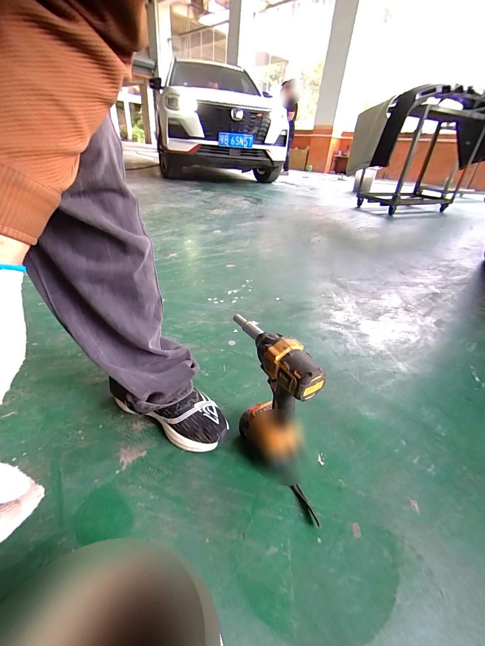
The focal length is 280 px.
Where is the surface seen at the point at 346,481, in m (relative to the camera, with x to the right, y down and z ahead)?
(0.191, 0.290, 0.510)

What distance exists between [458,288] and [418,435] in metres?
1.12

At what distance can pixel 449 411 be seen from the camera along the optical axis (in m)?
0.68

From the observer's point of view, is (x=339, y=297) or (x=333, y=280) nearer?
(x=339, y=297)

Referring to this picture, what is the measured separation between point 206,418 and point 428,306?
3.450ft

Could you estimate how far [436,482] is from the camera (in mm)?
523

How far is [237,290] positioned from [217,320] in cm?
25.5

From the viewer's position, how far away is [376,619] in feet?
1.19

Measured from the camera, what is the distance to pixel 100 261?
412 millimetres

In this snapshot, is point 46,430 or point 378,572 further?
point 46,430

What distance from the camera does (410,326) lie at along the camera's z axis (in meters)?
1.01

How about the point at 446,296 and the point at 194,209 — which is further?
the point at 194,209

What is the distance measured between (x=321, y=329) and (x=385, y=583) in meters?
0.68

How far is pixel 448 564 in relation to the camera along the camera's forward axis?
0.41 metres

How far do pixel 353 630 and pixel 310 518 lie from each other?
5.15 inches

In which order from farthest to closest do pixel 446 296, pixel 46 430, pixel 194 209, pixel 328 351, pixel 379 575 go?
pixel 194 209
pixel 446 296
pixel 328 351
pixel 46 430
pixel 379 575

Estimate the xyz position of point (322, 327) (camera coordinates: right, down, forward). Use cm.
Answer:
(28.0, 1.6, 97.9)

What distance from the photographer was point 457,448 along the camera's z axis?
59.4 cm

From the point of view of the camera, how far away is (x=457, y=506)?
47.9cm

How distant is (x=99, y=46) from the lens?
238 mm

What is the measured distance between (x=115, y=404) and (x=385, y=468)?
575 millimetres

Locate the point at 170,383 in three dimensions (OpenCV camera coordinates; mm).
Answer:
(-133, 112, 511)

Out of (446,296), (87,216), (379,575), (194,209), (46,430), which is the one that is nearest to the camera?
(87,216)
